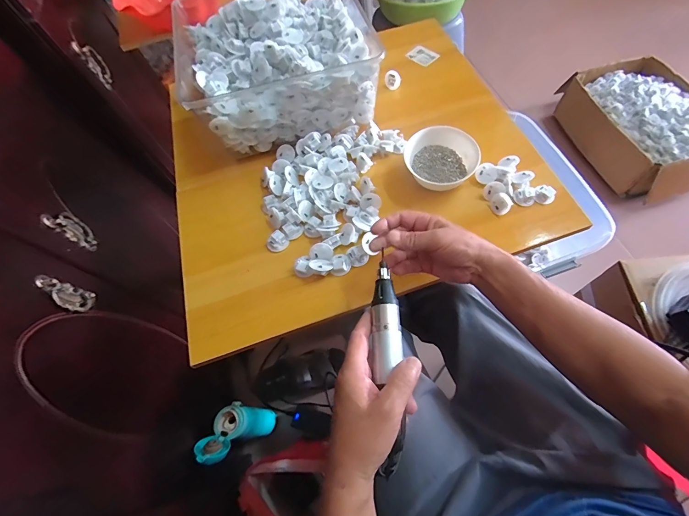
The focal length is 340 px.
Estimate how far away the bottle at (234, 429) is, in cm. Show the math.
Edges: (194, 456), (275, 412)
Real size ~ 20.1 cm
Apparent size = sqrt((275 - 194)**2 + (456 - 412)**2) = 92 px
Distance = focal length * real size / apparent size = 340 * 20.1 / 92 = 74.3 cm
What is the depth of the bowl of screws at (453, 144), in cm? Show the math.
Edges: (403, 157), (481, 157)
Real size ~ 12.9 cm
Apparent size = 481 - 403 = 78 px
Distance = focal length * real size / apparent size = 340 * 12.9 / 78 = 56.2 cm
